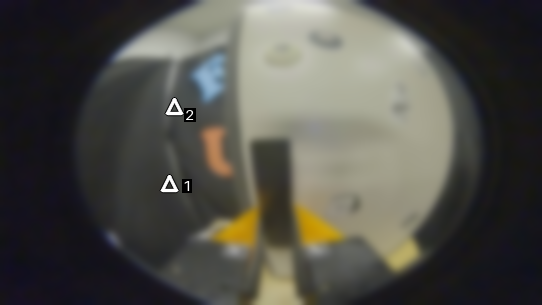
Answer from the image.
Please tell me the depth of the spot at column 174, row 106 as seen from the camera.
The depth is 0.815 metres.
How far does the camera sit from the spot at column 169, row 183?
Maybe 0.846 metres.
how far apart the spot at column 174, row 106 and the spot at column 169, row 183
Around 0.706 metres.
